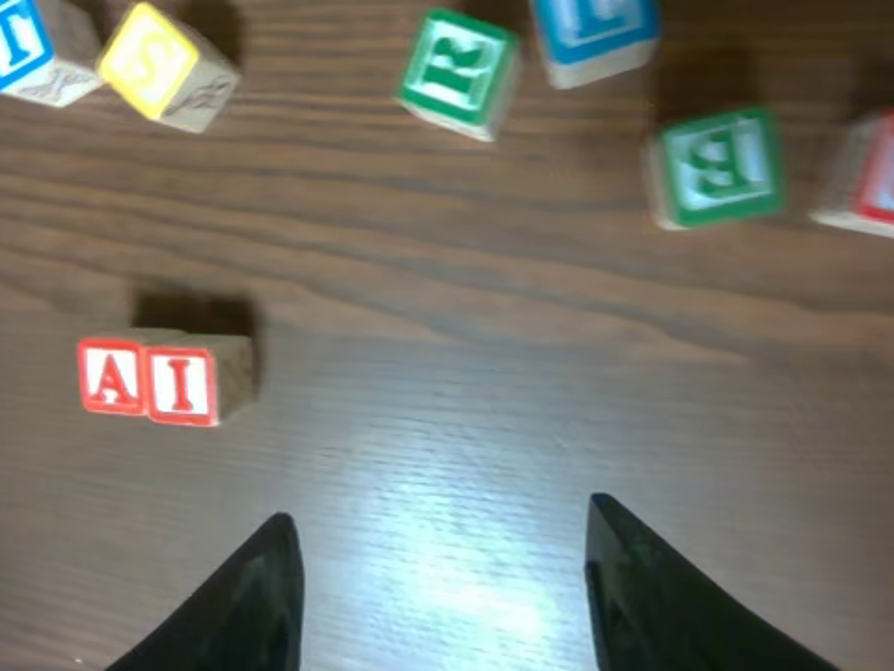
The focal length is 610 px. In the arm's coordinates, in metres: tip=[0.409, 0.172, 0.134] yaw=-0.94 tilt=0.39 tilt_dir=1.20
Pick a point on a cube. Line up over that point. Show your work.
Cube: pixel (166, 71)
Spot straight below the gripper: (505, 387)
Gap right in the image ≈ -0.116 m
Gap up in the image ≈ 0.114 m
Image right, in the arm's axes = (cos(yaw), sin(yaw)) = (cos(-0.94), sin(-0.94)) = (0.590, -0.808)
Image up, in the arm's axes = (-sin(yaw), cos(yaw)) = (0.808, 0.590)
Move = gap right × image right + gap up × image up = -0.116 × (0.590, -0.808) + 0.114 × (0.808, 0.590) = (0.024, 0.161) m
Target = tip + move = (0.409, 0.172) + (0.024, 0.161) = (0.433, 0.333) m
Distance to move = √(0.024² + 0.161²) = 0.163 m
Lined up before moving (within 0.02 m)? 0.163 ≥ 0.02, so no
